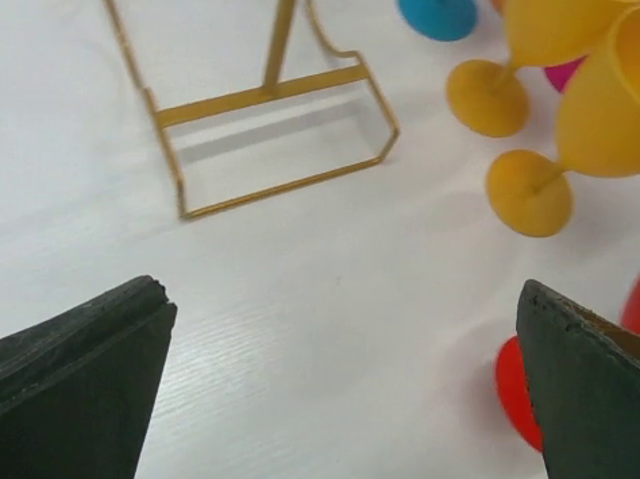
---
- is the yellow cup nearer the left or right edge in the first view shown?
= right
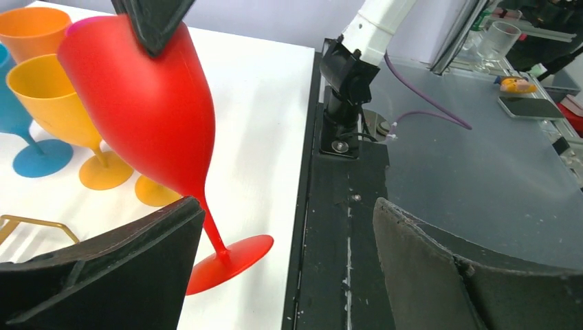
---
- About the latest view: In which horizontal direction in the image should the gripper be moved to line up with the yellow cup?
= left
